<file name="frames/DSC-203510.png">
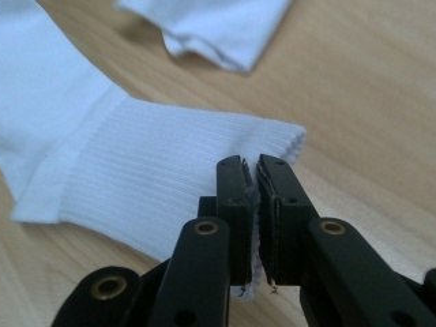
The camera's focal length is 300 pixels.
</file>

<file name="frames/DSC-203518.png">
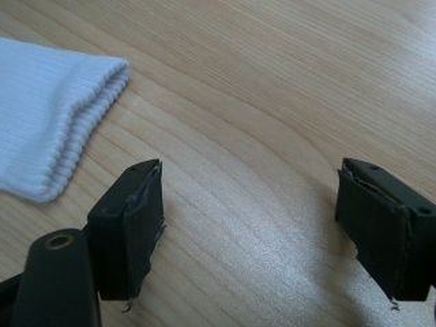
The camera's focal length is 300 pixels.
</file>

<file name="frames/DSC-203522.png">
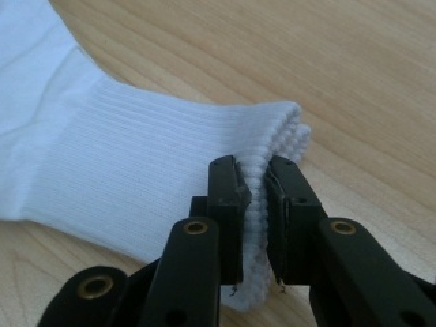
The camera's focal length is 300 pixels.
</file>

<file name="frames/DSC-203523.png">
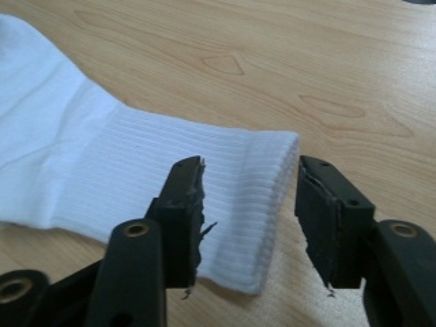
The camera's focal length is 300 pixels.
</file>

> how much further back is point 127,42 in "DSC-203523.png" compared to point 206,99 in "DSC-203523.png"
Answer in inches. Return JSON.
{"value_in": 1.3}
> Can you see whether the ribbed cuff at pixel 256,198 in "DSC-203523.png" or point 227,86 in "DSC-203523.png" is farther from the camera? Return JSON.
{"value": "point 227,86 in \"DSC-203523.png\""}
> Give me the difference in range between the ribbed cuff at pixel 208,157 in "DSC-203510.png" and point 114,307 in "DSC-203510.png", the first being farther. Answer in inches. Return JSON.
{"value_in": 3.1}
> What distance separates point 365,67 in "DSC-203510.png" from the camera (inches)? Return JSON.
{"value_in": 6.6}
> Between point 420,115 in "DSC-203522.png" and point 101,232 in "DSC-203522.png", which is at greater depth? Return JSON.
{"value": "point 420,115 in \"DSC-203522.png\""}
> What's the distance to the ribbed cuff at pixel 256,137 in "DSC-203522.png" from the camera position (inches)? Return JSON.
{"value_in": 4.0}
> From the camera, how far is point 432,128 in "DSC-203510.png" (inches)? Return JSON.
{"value_in": 5.8}
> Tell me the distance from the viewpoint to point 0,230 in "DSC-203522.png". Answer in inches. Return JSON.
{"value_in": 5.3}
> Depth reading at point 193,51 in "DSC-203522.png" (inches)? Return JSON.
{"value_in": 6.4}
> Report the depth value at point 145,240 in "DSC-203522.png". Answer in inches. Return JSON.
{"value_in": 3.9}
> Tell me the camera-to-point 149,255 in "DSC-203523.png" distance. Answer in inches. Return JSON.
{"value_in": 2.4}
